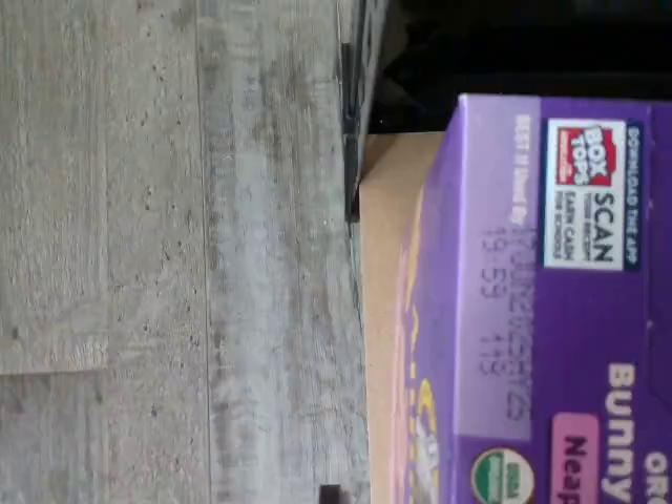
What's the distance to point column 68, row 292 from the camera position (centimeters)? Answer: 37.1 cm
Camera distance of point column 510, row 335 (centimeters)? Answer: 10.5 cm
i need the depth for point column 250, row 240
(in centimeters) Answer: 37.8 cm
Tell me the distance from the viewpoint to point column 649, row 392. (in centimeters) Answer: 10.2 cm
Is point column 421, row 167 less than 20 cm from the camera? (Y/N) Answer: N
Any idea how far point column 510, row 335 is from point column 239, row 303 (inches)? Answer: 11.2 in
